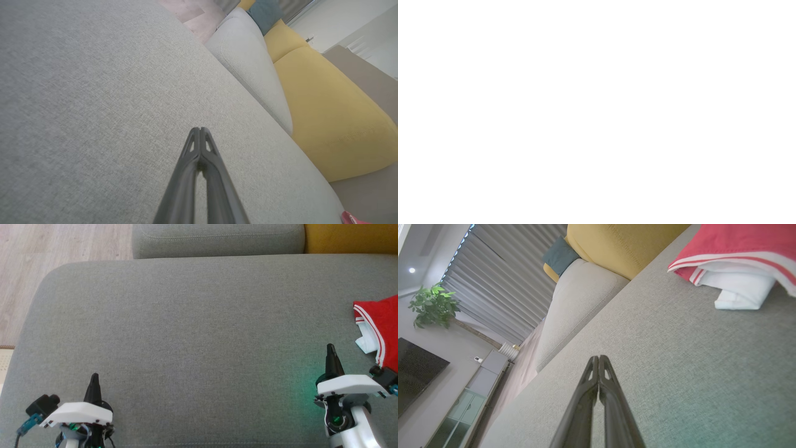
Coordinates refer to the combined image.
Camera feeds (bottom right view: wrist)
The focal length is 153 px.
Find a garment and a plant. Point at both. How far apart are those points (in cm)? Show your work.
Garment: pixel (737, 258), depth ≈ 12.6 cm
Plant: pixel (432, 304), depth ≈ 247.1 cm
Difference in the image plane ≈ 300.5 cm
Depth difference = 247.1 - 12.6 = 234.5 cm
Distance = √(difference in the image plane² + depth difference²) = √(300.5² + 234.5²) = 381.2 cm
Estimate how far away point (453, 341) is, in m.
2.79
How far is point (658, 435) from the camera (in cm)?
13.0
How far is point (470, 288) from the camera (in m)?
3.23
